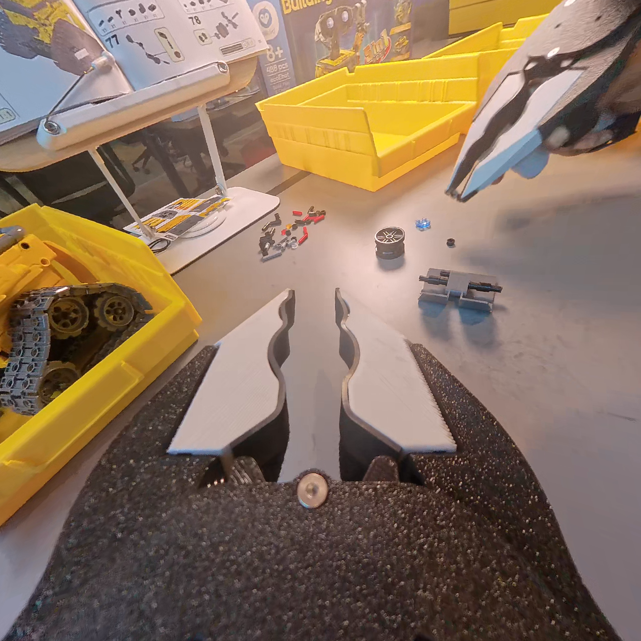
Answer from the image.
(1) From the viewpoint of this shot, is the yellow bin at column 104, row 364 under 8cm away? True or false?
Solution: False
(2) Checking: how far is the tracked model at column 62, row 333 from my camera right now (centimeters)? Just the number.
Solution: 22.2
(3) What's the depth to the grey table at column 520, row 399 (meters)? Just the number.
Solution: 0.167
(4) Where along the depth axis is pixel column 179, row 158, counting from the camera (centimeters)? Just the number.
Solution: 206.8
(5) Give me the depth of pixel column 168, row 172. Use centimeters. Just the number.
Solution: 171.3
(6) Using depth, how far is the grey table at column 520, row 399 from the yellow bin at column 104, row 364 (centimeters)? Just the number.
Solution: 28.0
